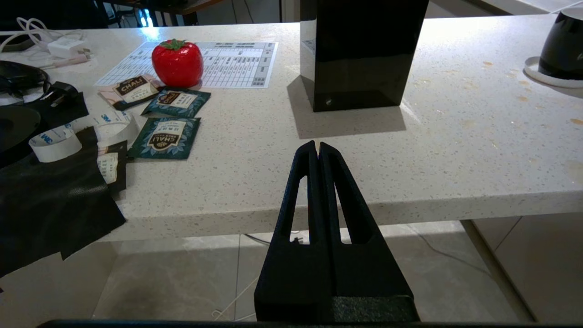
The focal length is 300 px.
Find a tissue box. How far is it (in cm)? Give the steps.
Location: (360, 50)
Opposite edges: (314, 56), (413, 56)
Size in the image = 413 - 314 = 99 px
Actual size: about 13.2 cm
Depth = focal length * actual size / size in the image = 300 * 13.2 / 99 = 40.0 cm
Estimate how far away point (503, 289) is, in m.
1.08
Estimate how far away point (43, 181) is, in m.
0.33
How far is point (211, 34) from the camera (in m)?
0.69
